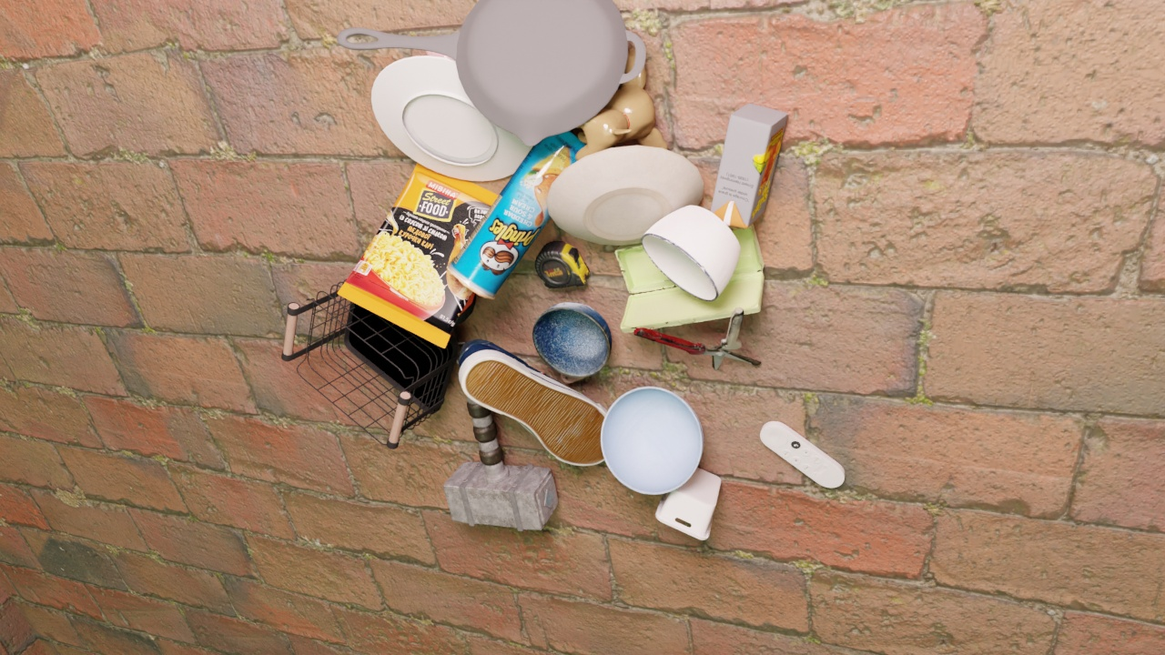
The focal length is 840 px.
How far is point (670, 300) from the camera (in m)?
1.03
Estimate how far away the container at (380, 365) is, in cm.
126.0
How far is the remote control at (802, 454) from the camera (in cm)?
117.5
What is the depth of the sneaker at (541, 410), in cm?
124.3
